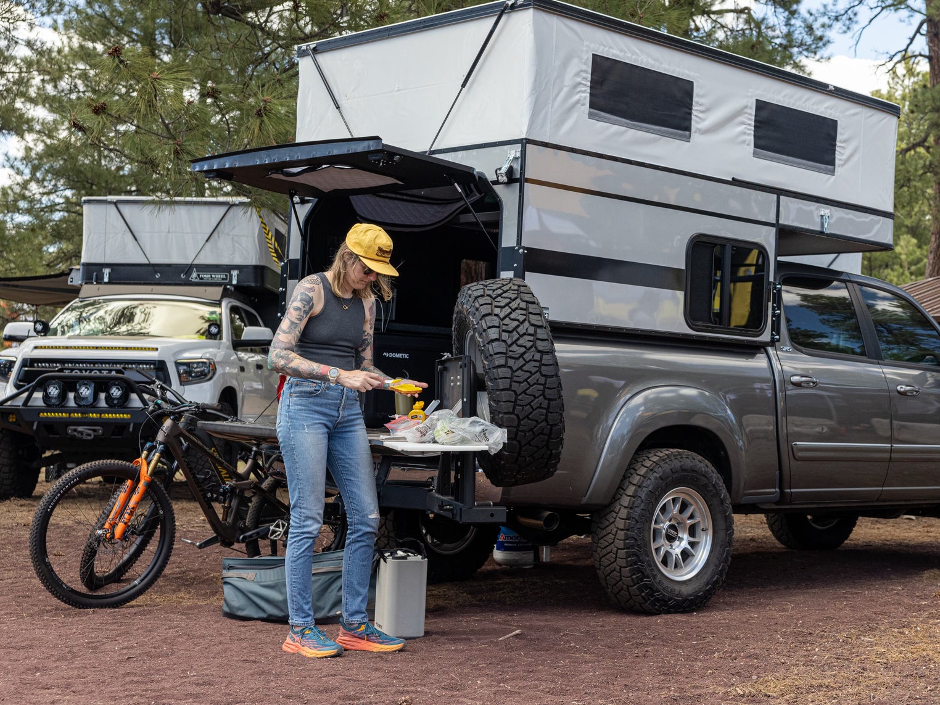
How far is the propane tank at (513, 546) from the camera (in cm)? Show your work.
Edges: (491, 555), (535, 555)
True size ≈ 28.4 cm
Size in the image = 535 − 491 = 44 px
Focal length ≈ 1260 px
Depth = focal length × true size ÷ size in the image = 1260 × 28.4 ÷ 44 = 813.3 cm
